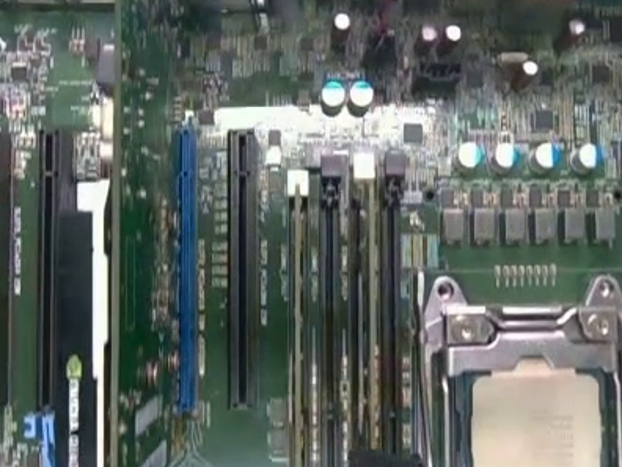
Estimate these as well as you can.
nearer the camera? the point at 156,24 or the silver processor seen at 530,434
The point at 156,24.
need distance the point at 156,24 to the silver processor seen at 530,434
16.9 centimetres.
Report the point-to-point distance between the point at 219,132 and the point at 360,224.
5.7 centimetres.
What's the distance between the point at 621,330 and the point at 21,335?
20.0 centimetres.
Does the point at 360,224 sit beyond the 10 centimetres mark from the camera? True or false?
True.
